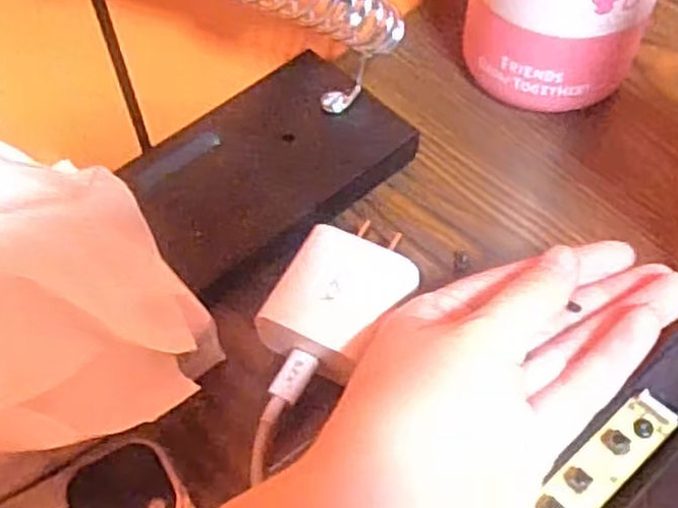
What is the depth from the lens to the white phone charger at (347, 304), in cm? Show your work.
Edge pixels: (361, 238), (283, 354)
Physical size across the line of sight ≈ 4.9 cm
Size in pixels = √((361 − 283)² + (354 − 238)²) = 140 px
Focal length ≈ 770 px
Depth = focal length × physical size ÷ size in pixels = 770 × 4.9 ÷ 140 = 27.0 cm
